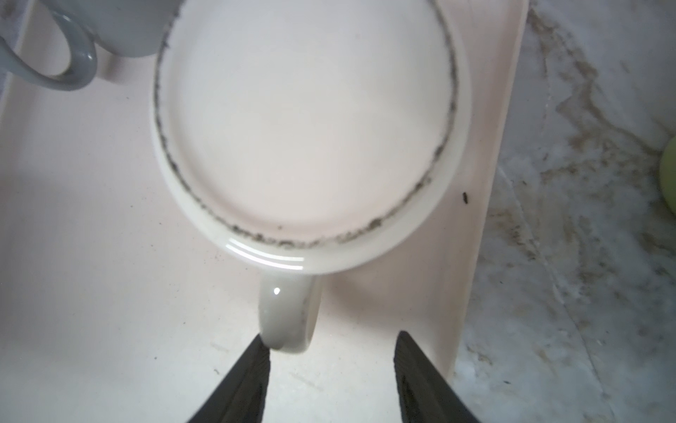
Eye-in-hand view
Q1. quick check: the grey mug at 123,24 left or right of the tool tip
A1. left

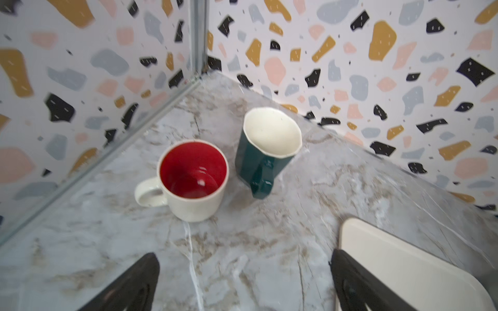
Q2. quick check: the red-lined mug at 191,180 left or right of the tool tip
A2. left

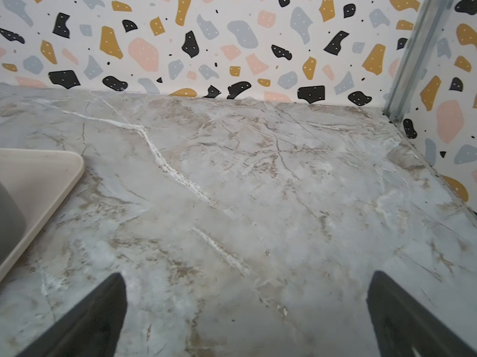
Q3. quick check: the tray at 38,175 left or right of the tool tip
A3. left

